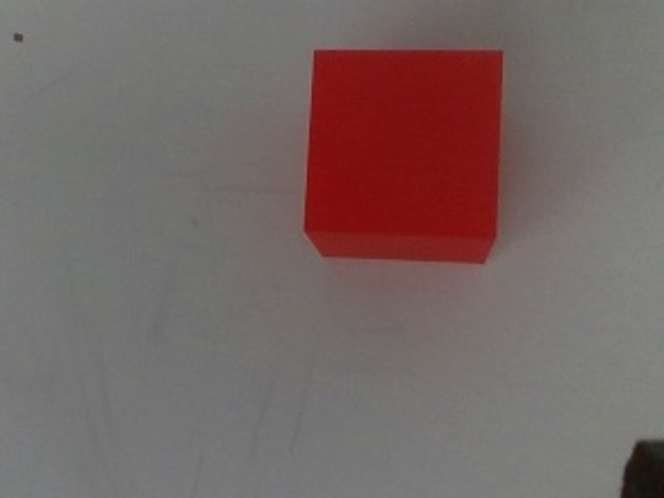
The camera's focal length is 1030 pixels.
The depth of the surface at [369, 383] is 30.3 centimeters.
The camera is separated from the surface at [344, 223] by 26.1 centimeters.
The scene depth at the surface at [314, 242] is 28.2 centimeters.
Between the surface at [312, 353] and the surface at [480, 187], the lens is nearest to the surface at [480, 187].
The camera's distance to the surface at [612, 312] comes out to 30.0 centimeters.
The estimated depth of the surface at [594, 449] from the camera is 29.4 centimeters.
